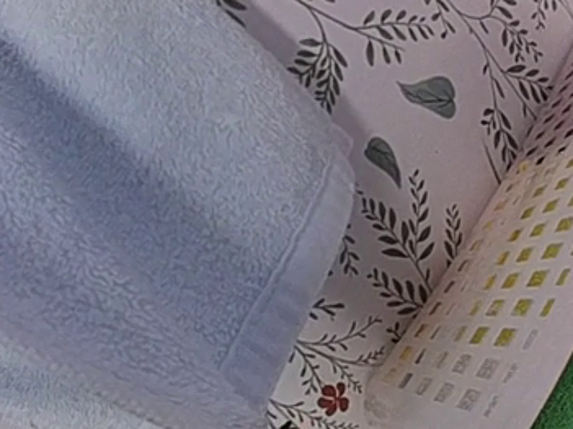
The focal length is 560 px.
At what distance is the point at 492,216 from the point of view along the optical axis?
8.75 inches

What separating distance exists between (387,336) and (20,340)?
0.465ft

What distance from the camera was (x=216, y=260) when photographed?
18.7cm

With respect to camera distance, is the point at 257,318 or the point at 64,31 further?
the point at 257,318

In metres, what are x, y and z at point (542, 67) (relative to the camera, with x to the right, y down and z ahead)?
(0.136, -0.074, 0.264)

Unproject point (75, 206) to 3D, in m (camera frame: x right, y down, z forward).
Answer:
(-0.066, -0.002, 0.167)

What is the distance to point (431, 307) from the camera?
21.2cm

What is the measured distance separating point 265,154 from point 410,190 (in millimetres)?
69

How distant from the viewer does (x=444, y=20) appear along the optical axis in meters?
0.23

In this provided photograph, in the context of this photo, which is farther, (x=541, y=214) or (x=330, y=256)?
(x=330, y=256)

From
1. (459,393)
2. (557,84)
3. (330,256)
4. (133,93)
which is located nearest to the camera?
(459,393)

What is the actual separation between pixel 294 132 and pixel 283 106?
1.0cm

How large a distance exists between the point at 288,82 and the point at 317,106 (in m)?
0.02

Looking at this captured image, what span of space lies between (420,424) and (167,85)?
0.14 meters

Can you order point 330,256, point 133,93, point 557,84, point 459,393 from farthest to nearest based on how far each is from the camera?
point 557,84, point 330,256, point 133,93, point 459,393

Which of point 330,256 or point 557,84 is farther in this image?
point 557,84

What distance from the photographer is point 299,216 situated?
199mm

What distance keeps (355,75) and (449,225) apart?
0.255 feet

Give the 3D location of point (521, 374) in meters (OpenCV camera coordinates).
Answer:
(0.054, 0.037, 0.117)

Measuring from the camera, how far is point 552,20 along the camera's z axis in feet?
0.88

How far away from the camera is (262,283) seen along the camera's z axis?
19.3cm

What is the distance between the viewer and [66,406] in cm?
16.9

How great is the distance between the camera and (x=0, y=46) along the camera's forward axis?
157 millimetres
